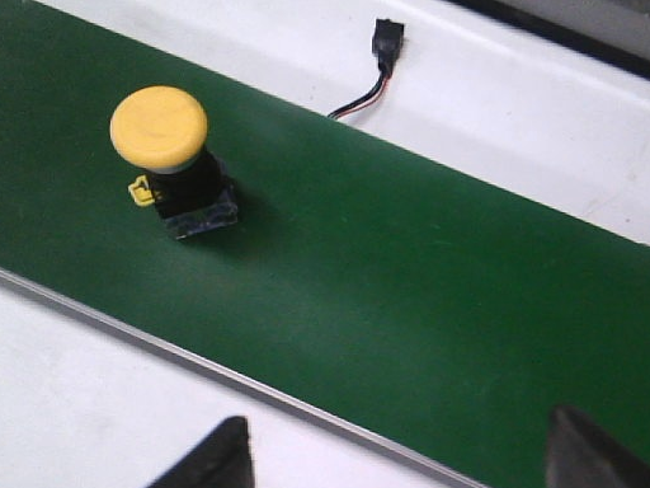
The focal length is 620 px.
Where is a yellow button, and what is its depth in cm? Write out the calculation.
Pixel: (159, 126)
Opposite edges: (159, 87), (159, 170)
Size in the image = 170 - 87 = 83 px
Physical size ≈ 3.3 cm
Distance = focal length * physical size / size in the image = 620 * 3.3 / 83 = 24.7 cm
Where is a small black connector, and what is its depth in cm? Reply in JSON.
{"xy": [387, 42], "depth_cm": 43.3}
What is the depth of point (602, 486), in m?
0.09
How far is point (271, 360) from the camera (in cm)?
29.6
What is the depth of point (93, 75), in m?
0.34
